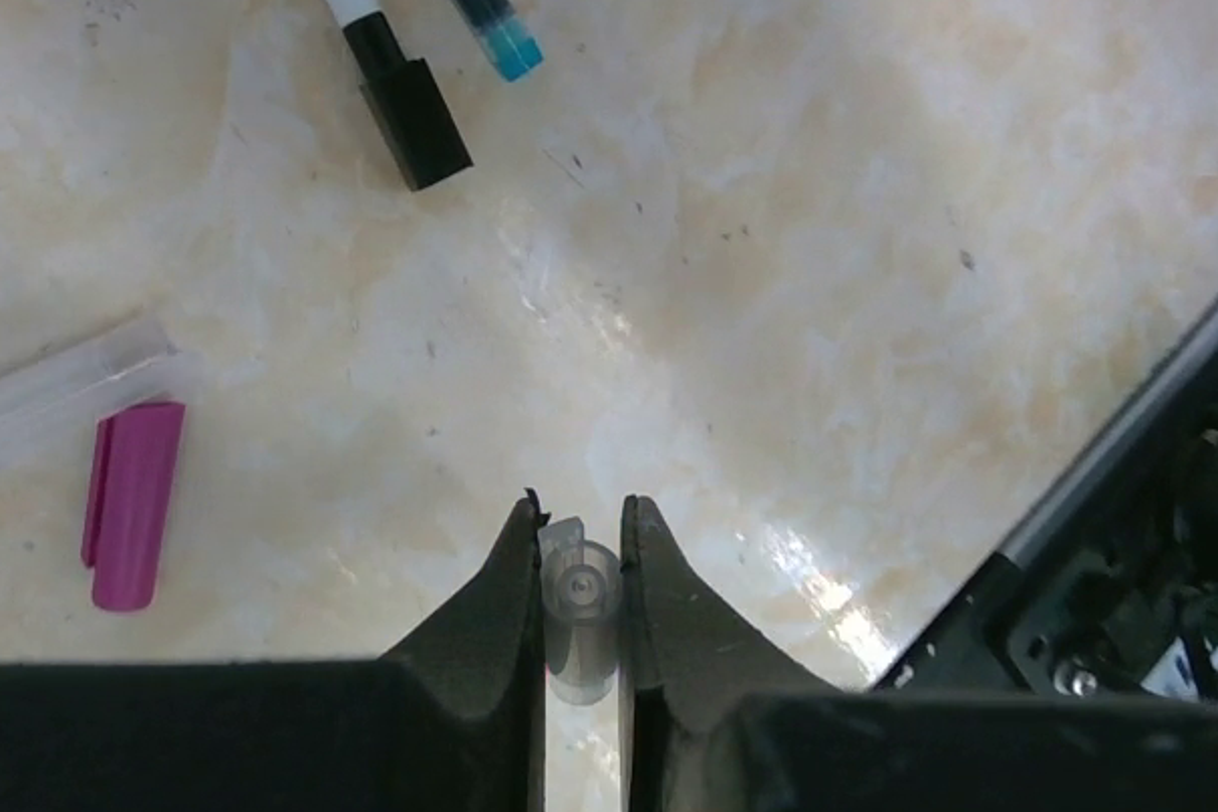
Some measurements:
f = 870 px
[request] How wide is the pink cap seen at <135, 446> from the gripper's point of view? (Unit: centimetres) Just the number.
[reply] 1.5
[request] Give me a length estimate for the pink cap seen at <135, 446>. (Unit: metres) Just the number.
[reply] 0.041
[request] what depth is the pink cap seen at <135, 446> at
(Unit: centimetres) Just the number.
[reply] 16.3
